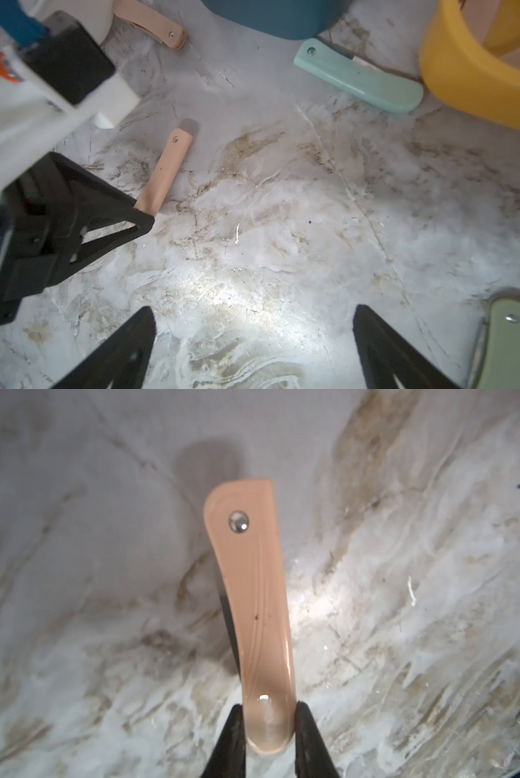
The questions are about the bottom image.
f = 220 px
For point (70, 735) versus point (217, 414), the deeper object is point (70, 735).
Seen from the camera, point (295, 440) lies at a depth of seven centimetres.
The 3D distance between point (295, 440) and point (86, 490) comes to seven centimetres.
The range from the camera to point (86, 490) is seven centimetres.
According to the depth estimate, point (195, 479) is seven centimetres from the camera.
